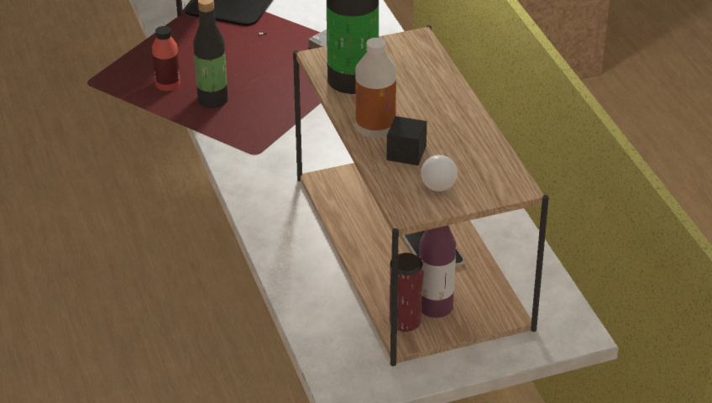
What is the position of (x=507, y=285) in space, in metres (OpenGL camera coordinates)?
(0.260, -0.145, -2.809)

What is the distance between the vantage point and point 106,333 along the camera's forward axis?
3.818 metres

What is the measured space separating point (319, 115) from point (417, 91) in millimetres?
468

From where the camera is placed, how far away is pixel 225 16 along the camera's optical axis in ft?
11.413

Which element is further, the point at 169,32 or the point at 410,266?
the point at 169,32

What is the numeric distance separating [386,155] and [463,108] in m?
0.194

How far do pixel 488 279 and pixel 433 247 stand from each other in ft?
0.666

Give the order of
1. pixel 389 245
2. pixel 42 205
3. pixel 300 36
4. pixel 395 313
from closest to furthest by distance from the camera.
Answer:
pixel 395 313
pixel 389 245
pixel 300 36
pixel 42 205

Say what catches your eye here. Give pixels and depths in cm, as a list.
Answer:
- cube [406, 140]: 260.0 cm

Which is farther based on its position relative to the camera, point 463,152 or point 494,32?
point 494,32

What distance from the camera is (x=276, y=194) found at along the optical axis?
119.18 inches

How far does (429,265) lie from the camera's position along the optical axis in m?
2.679

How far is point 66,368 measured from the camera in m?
3.731

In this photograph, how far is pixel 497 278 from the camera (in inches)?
111.20

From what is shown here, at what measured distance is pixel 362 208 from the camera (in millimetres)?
2973

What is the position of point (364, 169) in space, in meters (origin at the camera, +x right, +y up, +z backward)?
(0.014, 0.052, -2.620)

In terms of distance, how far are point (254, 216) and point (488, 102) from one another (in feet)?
2.642

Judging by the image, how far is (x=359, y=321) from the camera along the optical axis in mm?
2762
